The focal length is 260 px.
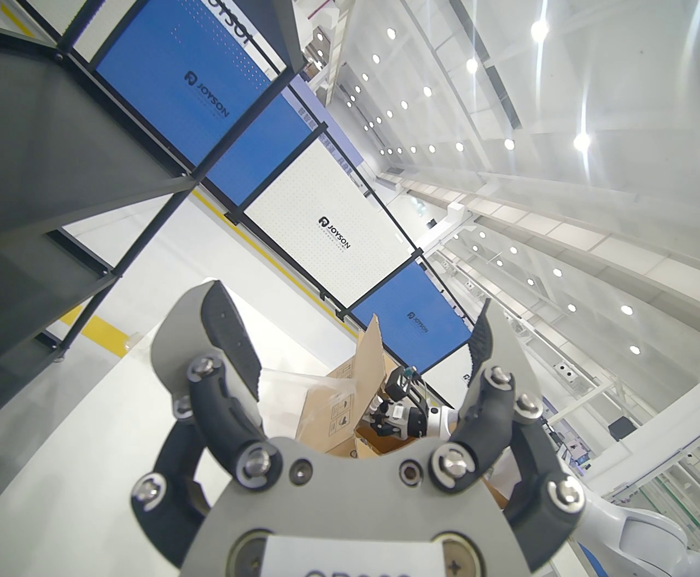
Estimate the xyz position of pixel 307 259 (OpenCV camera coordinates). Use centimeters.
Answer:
(-49.2, -29.3, 263.6)

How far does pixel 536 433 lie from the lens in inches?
2.91

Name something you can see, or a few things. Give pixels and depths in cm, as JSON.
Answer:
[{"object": "ceiling lights", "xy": [580, 143], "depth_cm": 443.2}]

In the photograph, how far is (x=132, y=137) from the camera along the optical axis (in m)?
0.494

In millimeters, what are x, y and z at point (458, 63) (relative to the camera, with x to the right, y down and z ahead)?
(1927, -4267, 4695)

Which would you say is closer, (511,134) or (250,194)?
(250,194)

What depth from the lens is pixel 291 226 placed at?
8.111 feet

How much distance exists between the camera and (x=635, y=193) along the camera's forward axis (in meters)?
4.198

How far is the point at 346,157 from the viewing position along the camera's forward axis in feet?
7.601

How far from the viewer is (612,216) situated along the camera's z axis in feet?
15.750

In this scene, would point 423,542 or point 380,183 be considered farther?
point 380,183

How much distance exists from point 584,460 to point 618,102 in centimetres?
616.4

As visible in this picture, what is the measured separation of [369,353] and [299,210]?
2.166m

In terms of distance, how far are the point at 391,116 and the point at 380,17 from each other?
2.154 meters

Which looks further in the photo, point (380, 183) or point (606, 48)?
point (380, 183)

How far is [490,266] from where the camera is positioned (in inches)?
289.20

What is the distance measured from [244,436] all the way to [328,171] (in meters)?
2.494

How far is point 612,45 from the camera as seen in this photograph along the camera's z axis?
280.2cm
